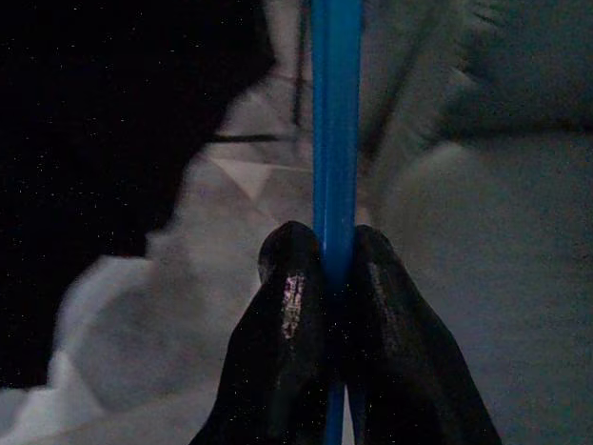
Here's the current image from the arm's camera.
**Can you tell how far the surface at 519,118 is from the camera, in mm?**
Depth: 380 mm.

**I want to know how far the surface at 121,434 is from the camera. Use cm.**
The depth is 62.2 cm.

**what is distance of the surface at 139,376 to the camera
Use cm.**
Roughly 66.2 cm from the viewpoint.

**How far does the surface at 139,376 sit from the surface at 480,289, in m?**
It's about 0.572 m.

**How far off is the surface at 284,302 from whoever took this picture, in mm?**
66 mm.

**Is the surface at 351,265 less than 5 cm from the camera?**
no

